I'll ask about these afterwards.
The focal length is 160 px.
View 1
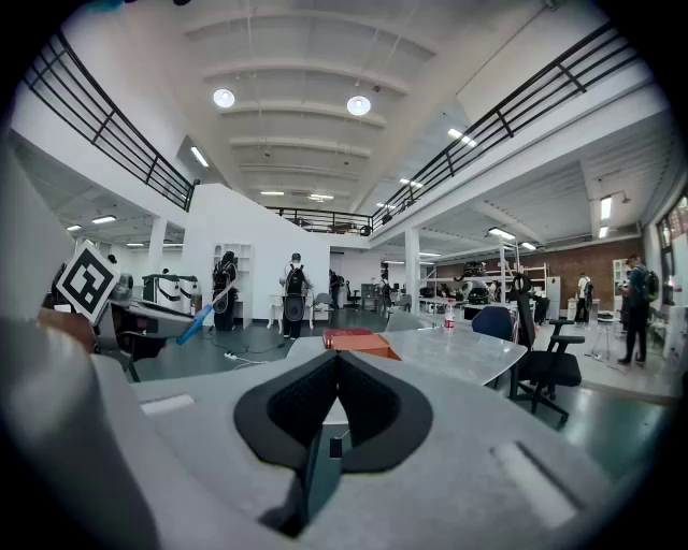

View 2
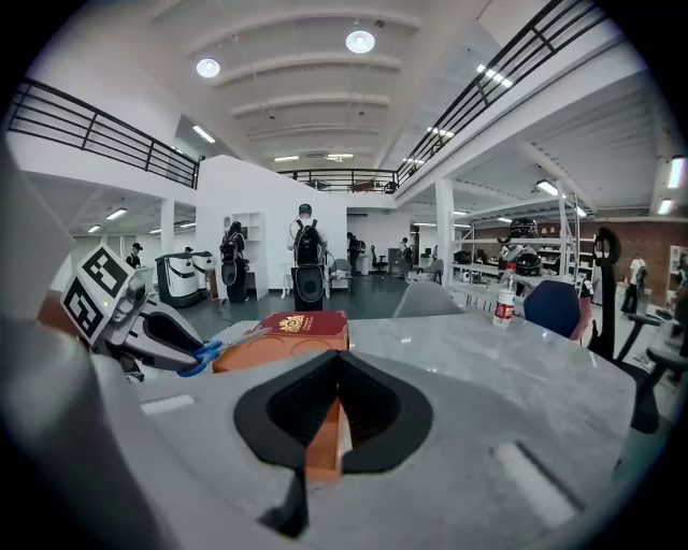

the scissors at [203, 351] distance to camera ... 0.19 metres.
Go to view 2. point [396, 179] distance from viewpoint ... 4.90 metres.
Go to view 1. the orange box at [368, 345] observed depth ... 0.66 metres.
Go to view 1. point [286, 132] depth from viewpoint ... 4.52 metres.
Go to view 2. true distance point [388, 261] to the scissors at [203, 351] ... 5.85 metres.
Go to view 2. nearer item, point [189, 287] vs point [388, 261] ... Point [189, 287].
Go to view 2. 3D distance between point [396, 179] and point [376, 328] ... 5.74 metres.
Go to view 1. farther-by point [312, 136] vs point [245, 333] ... 2.06 metres.
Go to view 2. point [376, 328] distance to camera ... 0.53 metres.
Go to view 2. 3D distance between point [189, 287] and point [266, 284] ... 1.62 metres.
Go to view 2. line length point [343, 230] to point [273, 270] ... 1.80 metres.
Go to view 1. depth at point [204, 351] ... 1.79 metres.
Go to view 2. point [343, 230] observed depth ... 3.50 metres.
